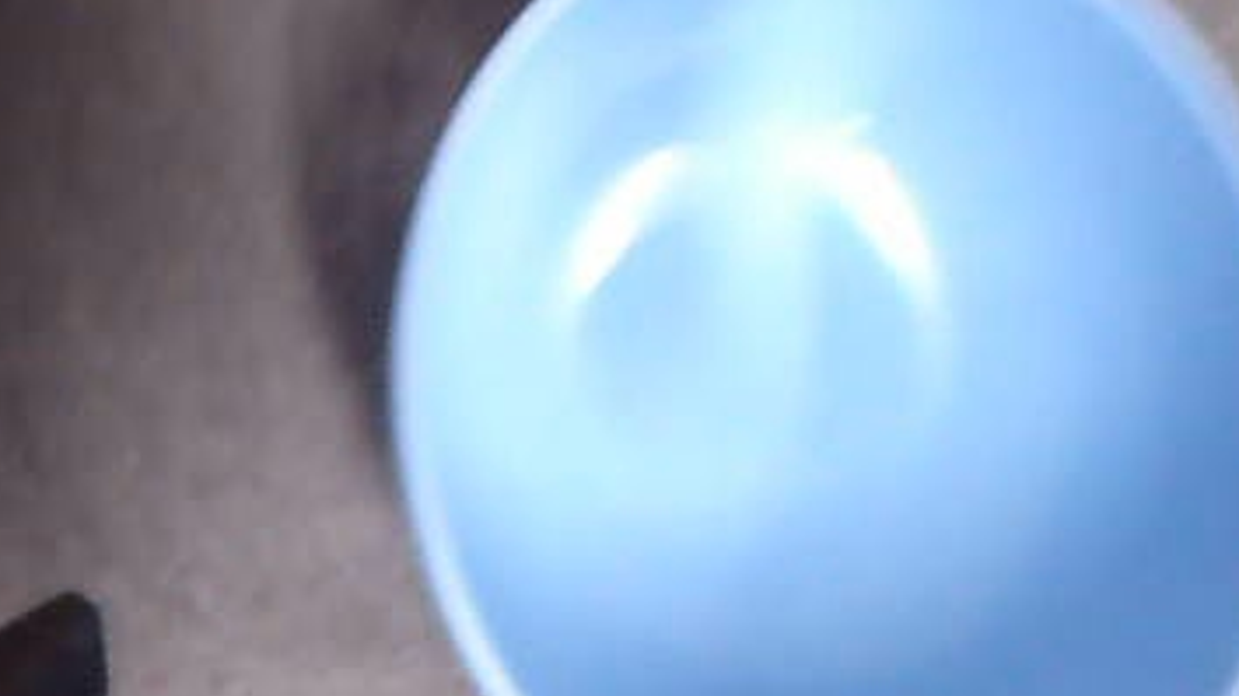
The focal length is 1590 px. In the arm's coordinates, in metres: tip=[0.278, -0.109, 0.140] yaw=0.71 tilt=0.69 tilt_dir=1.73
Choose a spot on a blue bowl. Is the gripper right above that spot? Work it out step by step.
Blue bowl: pixel (862, 354)
Going straight down, the gripper lands at: (485, 624)
Offset right in the picture ~ 0.077 m
Offset up in the picture ~ 0.042 m
Picture right, in the arm's axes = (cos(yaw), sin(yaw)) = (cos(0.71), sin(0.71)) = (0.758, 0.652)
Picture up, in the arm's axes = (-sin(yaw), cos(yaw)) = (-0.652, 0.758)
Move = offset right * picture right + offset up * picture up = 0.077 * (0.758, 0.652) + 0.042 * (-0.652, 0.758) = (0.031, 0.082) m
Target = tip + move = (0.278, -0.109) + (0.031, 0.082) = (0.309, -0.027) m
Length of the move = sqrt(0.031**2 + 0.082**2) = 0.088 m
Lined up (within 0.02 m)? 0.088 >= 0.02, so no
